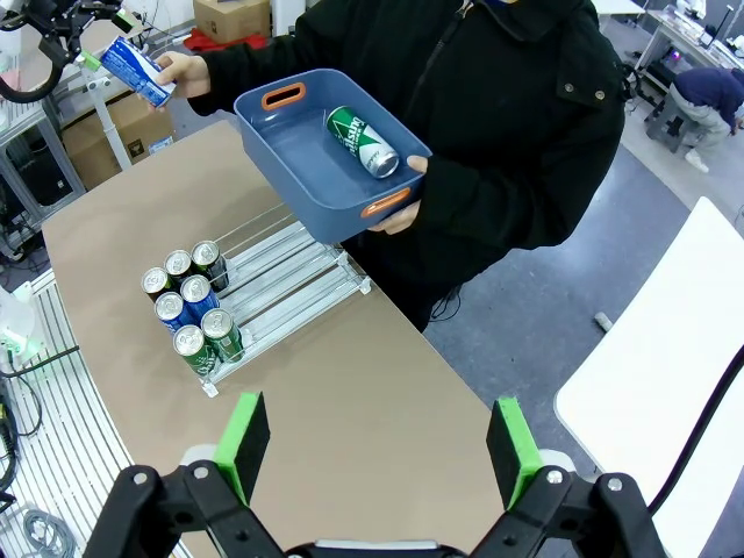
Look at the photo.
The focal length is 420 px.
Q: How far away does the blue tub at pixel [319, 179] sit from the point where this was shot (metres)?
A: around 0.639m
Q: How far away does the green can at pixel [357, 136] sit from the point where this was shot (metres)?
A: around 0.614m
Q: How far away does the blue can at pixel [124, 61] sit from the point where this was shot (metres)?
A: around 0.469m
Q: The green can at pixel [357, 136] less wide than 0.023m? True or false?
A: false
